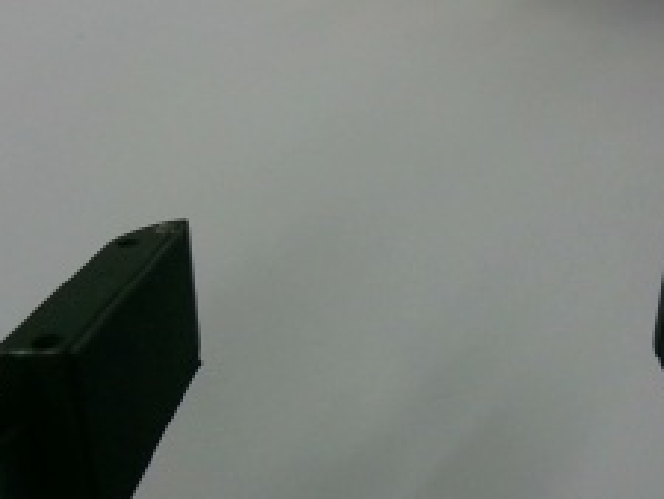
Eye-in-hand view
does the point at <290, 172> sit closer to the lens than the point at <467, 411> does no
